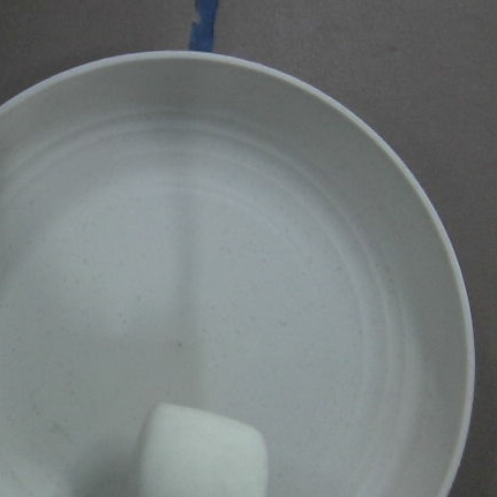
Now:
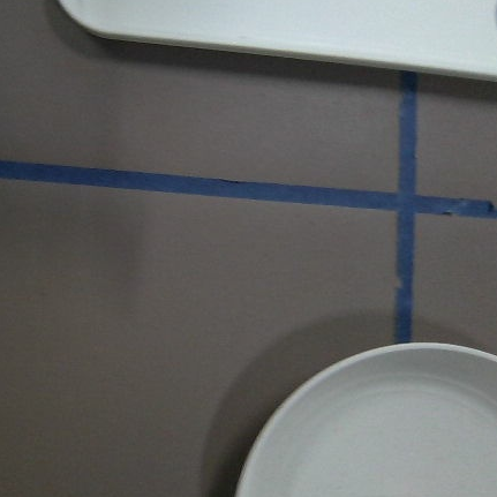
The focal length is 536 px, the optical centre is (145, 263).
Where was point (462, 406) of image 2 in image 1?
[273, 186]
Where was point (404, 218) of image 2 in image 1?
out of view
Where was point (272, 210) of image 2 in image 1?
out of view
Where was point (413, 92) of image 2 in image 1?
out of view
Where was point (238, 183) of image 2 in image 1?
out of view
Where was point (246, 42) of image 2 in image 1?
out of view
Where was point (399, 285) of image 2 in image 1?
[201, 26]
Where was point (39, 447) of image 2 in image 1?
out of view
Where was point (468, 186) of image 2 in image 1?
out of view
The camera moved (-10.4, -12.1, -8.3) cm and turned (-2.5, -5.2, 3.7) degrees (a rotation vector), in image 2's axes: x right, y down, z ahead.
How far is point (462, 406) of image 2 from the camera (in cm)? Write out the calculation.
Match in image 1: (273, 186)
Lens distortion: small
Without the rotation = (273, 186) rotated by (2.5, 5.2, -3.7) degrees = (321, 150)
Shift in y = 150 - 406 = -256 px
Pixels from centre = 150 - 263 = -113 px
Depth = (focal length * move down - pixels from centre * move ahead) / shift = (536 * (-12.1) - (-113) * (-8.3)) / (-256) = (-6485.6 - 937.9) / (-256) = -7423.5 / (-256) = 29.0 cm
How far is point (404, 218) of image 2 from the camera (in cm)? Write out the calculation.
Match in image 1: out of view, so can't triangulate
Estimated depth ≈ 29.9 cm
